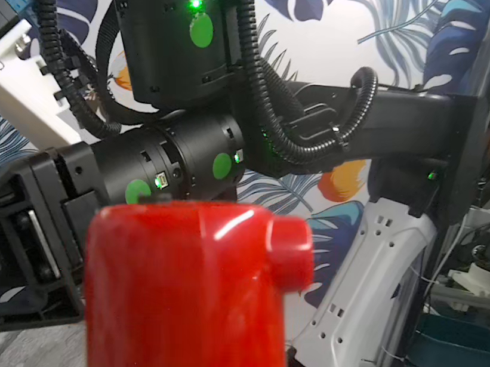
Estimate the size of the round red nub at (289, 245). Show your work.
True span ≈ 1.3 cm
Opposite edges: (287, 216), (294, 292)
Span in pixels = √((294 − 287)² + (292 − 216)²) = 76 px
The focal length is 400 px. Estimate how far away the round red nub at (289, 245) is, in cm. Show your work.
Depth = focal length × true span / span in pixels = 400 × 1.3 / 76 = 6.8 cm
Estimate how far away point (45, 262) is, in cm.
17.3
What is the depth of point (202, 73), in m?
0.216
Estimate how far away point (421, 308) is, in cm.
64.3
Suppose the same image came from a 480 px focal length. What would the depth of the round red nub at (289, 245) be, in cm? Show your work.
Depth = focal length × true span / span in pixels = 480 × 1.3 / 76 = 8.2 cm
